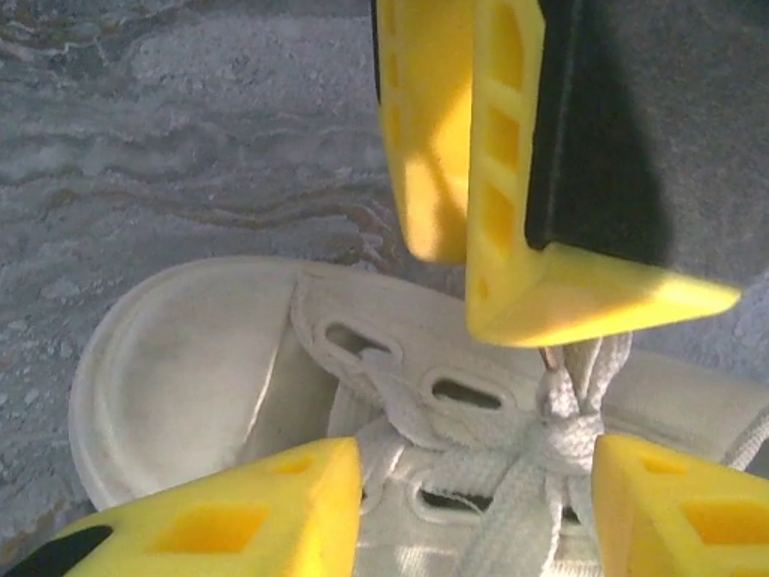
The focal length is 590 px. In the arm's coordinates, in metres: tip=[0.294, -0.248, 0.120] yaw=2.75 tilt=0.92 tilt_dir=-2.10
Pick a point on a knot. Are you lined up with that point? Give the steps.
Knot: pixel (558, 444)
Going straight down, the gripper lands at: (443, 491)
Offset right in the image ≈ 0.019 m
Offset up in the image ≈ 0.007 m
Image right, in the arm's axes = (cos(yaw), sin(yaw)) = (cos(2.75), sin(2.75)) = (-0.924, 0.382)
Image up, in the arm's axes = (-sin(yaw), cos(yaw)) = (-0.382, -0.924)
Move = offset right * image right + offset up * image up = 0.019 * (-0.924, 0.382) + 0.007 * (-0.382, -0.924) = (-0.020, 0.001) m
Goal = tip + move = (0.294, -0.248) + (-0.020, 0.001) = (0.274, -0.247) m
Distance to move = sqrt((-0.020)^2 + 0.001^2) = 0.02002 m
Lined up (within 0.02 m)? 0.02002 >= 0.02, so no
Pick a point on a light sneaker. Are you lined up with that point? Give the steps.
Light sneaker: pixel (237, 360)
Going straight down, the gripper lands at: (443, 491)
Offset right in the image ≈ -0.051 m
Offset up in the image ≈ 0.030 m
Image right, in the arm's axes = (cos(yaw), sin(yaw)) = (cos(2.75), sin(2.75)) = (-0.924, 0.382)
Image up, in the arm's axes = (-sin(yaw), cos(yaw)) = (-0.382, -0.924)
Move = offset right * image right + offset up * image up = -0.051 * (-0.924, 0.382) + 0.030 * (-0.382, -0.924) = (0.036, -0.047) m
Goal = tip + move = (0.294, -0.248) + (0.036, -0.047) = (0.330, -0.295) m
Distance to move = sqrt(0.036^2 + (-0.047)^2) = 0.059 m
Lined up (within 0.02 m)? 0.059 >= 0.02, so no
